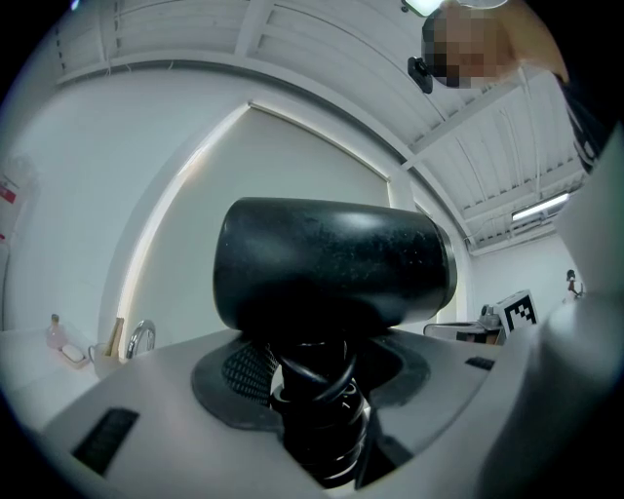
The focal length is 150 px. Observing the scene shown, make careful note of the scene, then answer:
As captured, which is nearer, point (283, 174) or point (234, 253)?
point (234, 253)

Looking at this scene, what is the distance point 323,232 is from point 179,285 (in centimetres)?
72.0

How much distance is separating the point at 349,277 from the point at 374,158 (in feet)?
5.522

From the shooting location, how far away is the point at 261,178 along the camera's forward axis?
31.54 inches

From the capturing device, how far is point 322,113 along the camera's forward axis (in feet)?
3.349

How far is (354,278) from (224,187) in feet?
2.809

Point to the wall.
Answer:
(127, 146)

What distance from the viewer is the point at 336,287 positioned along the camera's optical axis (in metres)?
0.072

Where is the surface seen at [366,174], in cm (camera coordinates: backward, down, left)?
(-133.8, -74.8, -54.0)

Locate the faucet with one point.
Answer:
(139, 336)

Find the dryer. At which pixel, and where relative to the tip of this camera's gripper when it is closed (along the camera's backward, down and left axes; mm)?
(331, 263), offset (38, -46, -2)

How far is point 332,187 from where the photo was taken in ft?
3.455

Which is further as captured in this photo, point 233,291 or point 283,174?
point 283,174

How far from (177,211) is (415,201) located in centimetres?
237.7

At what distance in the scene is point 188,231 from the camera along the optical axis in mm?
558

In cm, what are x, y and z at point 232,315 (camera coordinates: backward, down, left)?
(-7.5, 3.8, 4.6)

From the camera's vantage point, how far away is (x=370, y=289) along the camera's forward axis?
0.237ft

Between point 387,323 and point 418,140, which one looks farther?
point 418,140

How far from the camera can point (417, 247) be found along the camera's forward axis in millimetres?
76

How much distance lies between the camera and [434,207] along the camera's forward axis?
1701 mm
